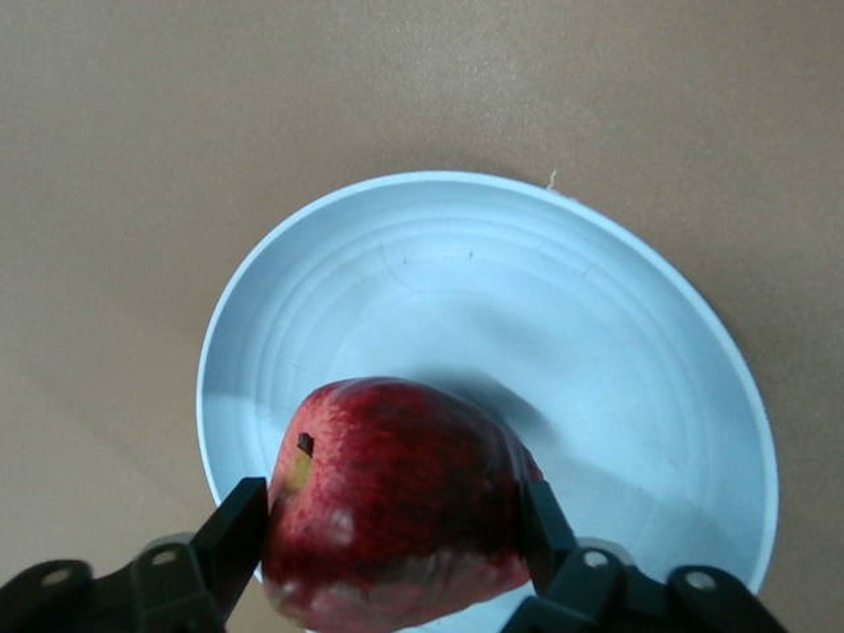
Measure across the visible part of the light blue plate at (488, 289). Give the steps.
Physical size ≈ 17.6 cm
Edges: (214, 314), (764, 411)
Apparent size = √((764 - 214)² + (411 - 314)²) = 558 px
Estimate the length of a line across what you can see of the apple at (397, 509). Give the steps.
Physical size ≈ 7.2 cm
Edges: (269, 493), (519, 525)
Apparent size = √((519 - 269)² + (525 - 493)²) = 252 px
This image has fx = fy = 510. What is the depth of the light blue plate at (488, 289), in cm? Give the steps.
Depth = focal length · physical size / apparent size = 510 · 17.6 / 558 = 16.1 cm
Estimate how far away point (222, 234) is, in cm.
20.7
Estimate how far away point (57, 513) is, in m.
0.284
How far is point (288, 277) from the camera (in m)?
0.183
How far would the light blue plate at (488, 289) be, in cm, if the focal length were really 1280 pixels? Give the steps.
Depth = focal length · physical size / apparent size = 1280 · 17.6 / 558 = 40.4 cm
